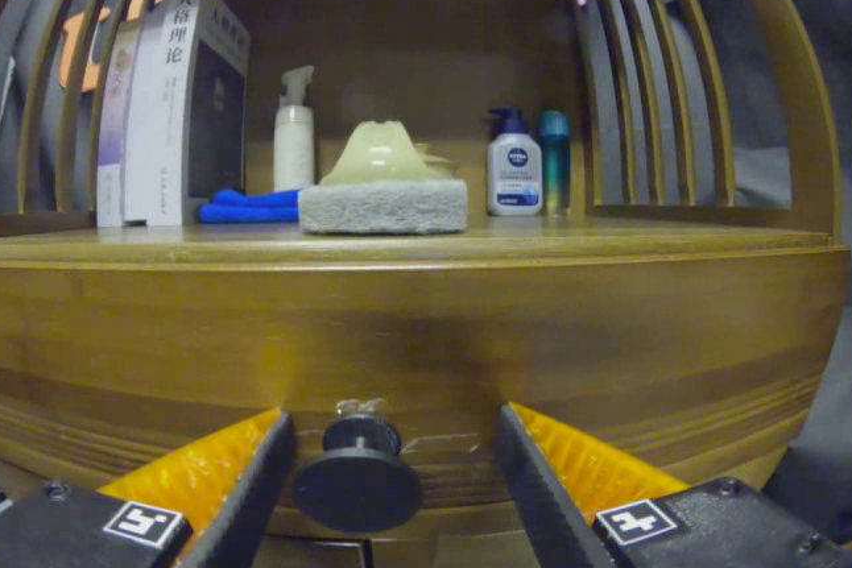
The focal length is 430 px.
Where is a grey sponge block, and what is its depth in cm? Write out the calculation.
Position in the image: (371, 206)
Edge pixels: (298, 212), (465, 204)
Span in pixels = √((465 − 298)² + (212 − 204)²) = 167 px
Real span ≈ 7.0 cm
Depth = focal length × real span / span in pixels = 430 × 7.0 / 167 = 18.0 cm
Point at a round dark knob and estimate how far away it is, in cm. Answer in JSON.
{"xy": [354, 482], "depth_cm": 9.8}
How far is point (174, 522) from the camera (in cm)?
6.0
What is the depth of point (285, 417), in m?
0.13
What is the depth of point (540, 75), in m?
0.48
